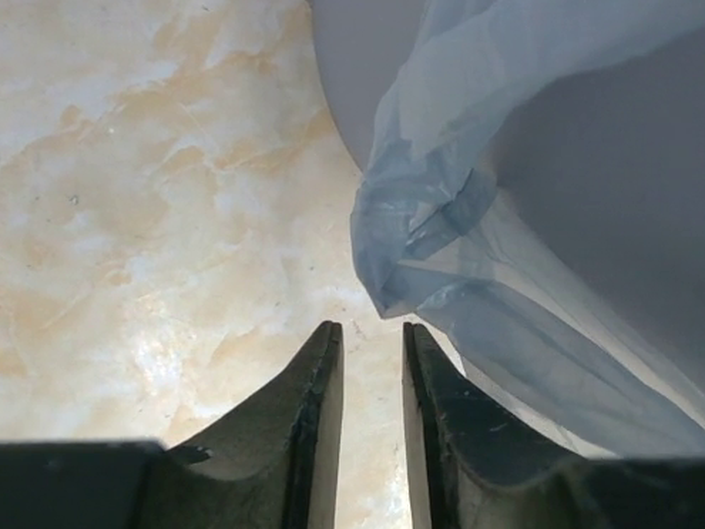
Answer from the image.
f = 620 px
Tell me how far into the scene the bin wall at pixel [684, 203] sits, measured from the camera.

approx. 10.5 centimeters

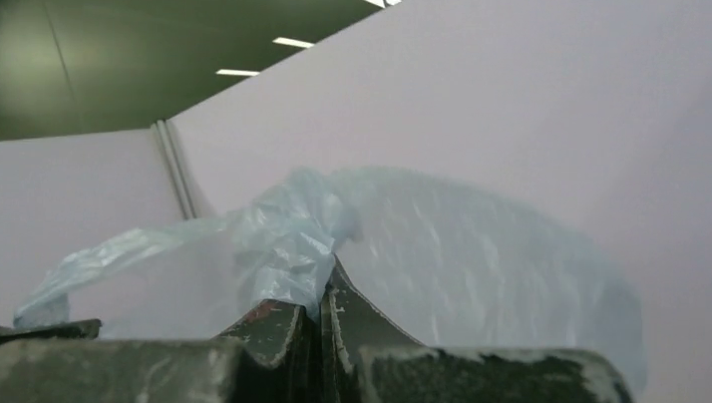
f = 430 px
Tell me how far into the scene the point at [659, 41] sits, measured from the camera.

approx. 47.6 centimeters

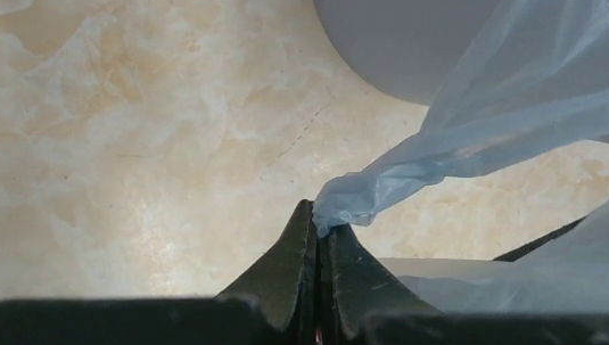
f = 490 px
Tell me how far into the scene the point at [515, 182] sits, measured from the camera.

approx. 40.2 centimeters

